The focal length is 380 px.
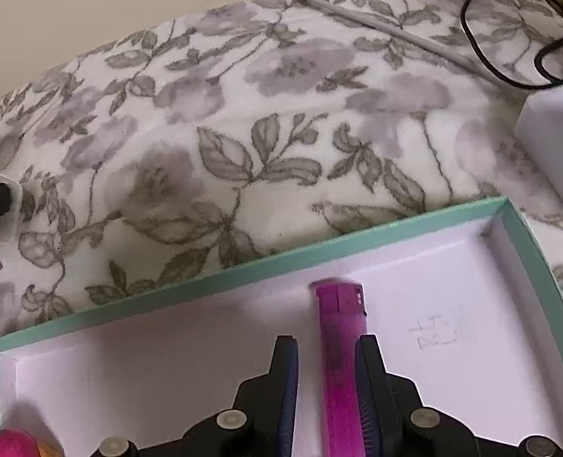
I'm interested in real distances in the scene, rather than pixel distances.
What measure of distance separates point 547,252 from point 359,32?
0.207 m

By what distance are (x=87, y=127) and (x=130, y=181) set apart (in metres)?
0.092

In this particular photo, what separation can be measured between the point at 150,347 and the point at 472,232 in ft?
0.539

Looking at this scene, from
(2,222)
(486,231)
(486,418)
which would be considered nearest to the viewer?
(486,418)

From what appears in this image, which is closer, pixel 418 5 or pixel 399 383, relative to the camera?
pixel 399 383

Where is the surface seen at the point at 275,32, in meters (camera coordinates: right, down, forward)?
(-0.008, -0.158, 0.279)

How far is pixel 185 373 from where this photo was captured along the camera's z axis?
16.5 centimetres

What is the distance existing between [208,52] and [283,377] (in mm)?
270

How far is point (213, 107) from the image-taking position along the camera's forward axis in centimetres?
24.7

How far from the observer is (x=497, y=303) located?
149 millimetres

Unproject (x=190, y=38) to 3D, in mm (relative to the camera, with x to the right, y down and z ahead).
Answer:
(-84, -168, 303)

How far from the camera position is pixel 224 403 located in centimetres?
15.5

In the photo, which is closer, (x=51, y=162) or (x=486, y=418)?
(x=486, y=418)

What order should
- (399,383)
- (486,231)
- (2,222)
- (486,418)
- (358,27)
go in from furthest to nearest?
1. (358,27)
2. (2,222)
3. (486,231)
4. (486,418)
5. (399,383)

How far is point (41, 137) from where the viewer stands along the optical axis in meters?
0.291

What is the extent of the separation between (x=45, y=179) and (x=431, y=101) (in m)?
0.284

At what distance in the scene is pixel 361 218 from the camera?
0.606 ft

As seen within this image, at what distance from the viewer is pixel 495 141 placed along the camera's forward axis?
0.190 meters

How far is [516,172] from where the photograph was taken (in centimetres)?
17.9

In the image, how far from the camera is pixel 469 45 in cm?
23.5

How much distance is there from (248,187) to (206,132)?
0.191ft

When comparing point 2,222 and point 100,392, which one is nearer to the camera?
point 100,392

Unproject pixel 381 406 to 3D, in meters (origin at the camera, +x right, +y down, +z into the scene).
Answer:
(0.022, 0.041, 0.079)
